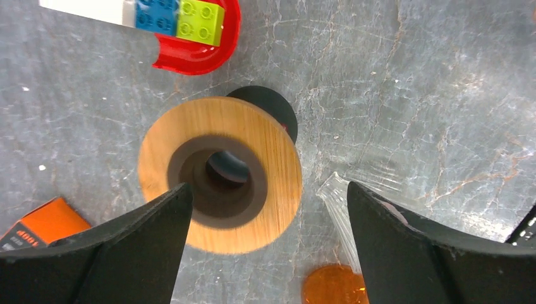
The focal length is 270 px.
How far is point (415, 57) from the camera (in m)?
0.260
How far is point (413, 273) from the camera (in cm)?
7.9
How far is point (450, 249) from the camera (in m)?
0.063
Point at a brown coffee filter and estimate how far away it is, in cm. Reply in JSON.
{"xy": [244, 212], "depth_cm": 16.5}
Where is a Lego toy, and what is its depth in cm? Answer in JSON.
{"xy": [200, 28], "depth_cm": 22.4}
